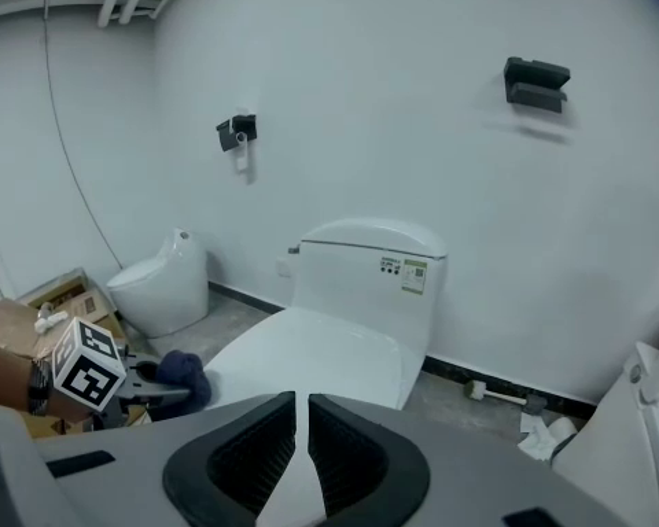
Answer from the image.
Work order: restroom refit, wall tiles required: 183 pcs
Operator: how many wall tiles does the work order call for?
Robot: 183 pcs
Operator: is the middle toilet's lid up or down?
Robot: Down
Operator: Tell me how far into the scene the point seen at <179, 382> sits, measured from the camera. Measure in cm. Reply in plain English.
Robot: The depth at the point seen at <179, 382> is 22.5 cm.
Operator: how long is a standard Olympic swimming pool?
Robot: An Olympic pool is 50 metres long.
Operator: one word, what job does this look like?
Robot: Cleaning
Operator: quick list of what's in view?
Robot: White toilets, black wall-mounted holders, cardboard boxes, a marker cube by someone's wrist, a dark blue bundle, a white-handled brush and black gripper fingers.
